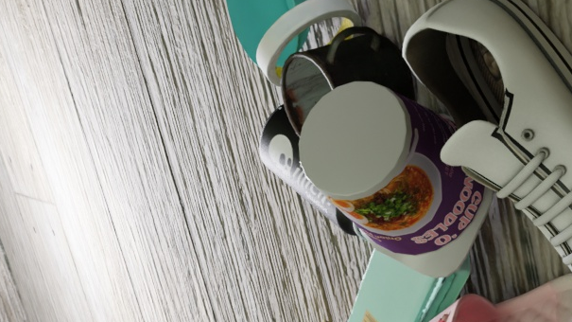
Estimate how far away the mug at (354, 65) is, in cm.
71.1
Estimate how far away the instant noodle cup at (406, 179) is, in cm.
62.6
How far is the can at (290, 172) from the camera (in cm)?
77.8
